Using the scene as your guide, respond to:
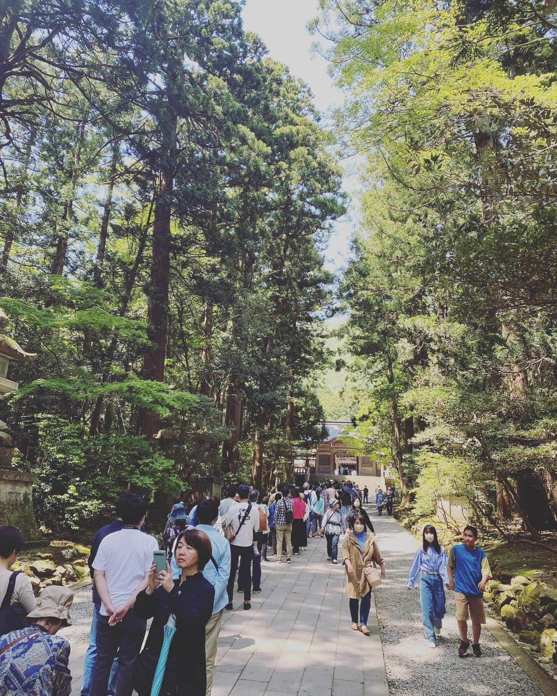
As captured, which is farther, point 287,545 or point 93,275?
point 93,275

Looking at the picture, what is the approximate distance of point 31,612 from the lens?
2.20 m

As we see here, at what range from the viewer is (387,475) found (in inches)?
1412

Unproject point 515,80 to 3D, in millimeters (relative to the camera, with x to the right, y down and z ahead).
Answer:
(3307, -3724, 6402)

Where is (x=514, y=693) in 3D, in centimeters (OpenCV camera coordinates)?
(212, 310, 413)

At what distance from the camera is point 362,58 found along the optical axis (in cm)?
884

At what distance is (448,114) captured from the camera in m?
7.31

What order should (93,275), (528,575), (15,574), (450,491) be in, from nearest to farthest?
(15,574), (528,575), (450,491), (93,275)

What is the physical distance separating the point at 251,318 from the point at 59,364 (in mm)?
6542

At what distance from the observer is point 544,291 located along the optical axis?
4.48 m

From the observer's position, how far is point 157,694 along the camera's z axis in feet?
7.90

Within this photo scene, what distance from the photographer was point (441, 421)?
8.91 meters

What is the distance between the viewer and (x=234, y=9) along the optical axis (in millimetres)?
13391

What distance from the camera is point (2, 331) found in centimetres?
930

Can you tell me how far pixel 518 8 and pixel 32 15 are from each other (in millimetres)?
8273

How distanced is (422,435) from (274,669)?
6597 millimetres

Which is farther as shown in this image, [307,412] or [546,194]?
[307,412]

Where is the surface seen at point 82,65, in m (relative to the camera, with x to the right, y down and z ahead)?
(-3.95, -5.70, 9.27)

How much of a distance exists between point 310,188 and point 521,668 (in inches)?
691

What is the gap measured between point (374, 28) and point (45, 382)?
9.32m

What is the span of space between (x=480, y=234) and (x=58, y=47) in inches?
409

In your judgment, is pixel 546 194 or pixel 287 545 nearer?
pixel 546 194

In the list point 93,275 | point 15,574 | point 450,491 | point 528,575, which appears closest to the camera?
point 15,574
